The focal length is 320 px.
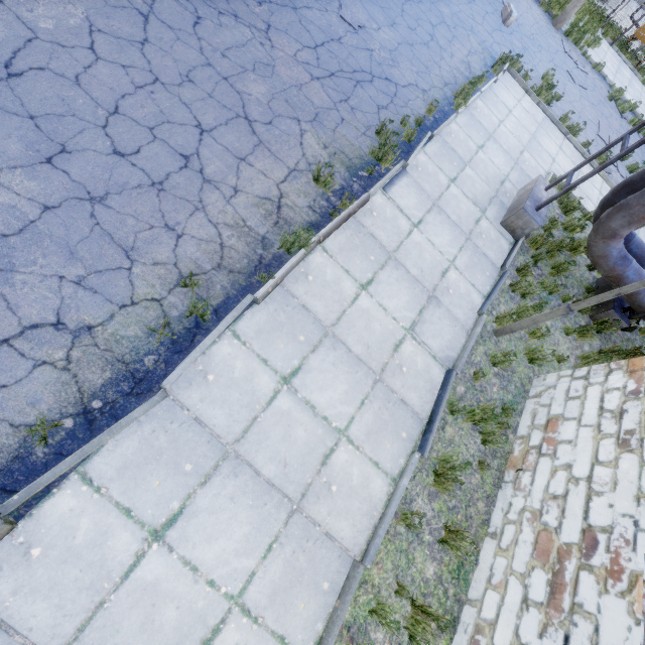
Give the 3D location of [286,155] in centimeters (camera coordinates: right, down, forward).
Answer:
(-60, -278, 538)

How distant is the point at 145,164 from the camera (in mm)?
4281

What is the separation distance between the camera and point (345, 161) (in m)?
5.94

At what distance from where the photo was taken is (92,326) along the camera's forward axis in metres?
3.43

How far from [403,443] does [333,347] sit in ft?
5.50

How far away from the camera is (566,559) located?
365 cm

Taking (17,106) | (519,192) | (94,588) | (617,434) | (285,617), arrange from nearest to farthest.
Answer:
(94,588), (285,617), (17,106), (617,434), (519,192)

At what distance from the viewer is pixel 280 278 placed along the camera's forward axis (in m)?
4.45

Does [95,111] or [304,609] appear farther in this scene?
[95,111]

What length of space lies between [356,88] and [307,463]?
734cm

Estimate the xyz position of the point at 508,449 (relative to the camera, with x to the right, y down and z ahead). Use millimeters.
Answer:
(3056, 2095, 5301)

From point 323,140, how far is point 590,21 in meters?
22.4

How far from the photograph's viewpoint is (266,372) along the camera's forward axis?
405 cm

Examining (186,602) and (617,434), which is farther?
(617,434)

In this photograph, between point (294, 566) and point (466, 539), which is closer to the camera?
point (294, 566)

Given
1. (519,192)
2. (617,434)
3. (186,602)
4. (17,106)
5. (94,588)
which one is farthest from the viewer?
(519,192)

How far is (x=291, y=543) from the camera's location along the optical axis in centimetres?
354

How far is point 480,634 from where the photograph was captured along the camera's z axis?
3.76 metres

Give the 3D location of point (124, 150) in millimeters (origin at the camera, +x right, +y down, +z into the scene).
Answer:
(-2593, -2250, 4223)

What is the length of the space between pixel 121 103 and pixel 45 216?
6.67 feet

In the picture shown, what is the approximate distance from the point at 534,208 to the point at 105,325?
8.32m

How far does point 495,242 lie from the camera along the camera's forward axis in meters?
7.12

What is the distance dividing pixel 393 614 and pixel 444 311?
427cm
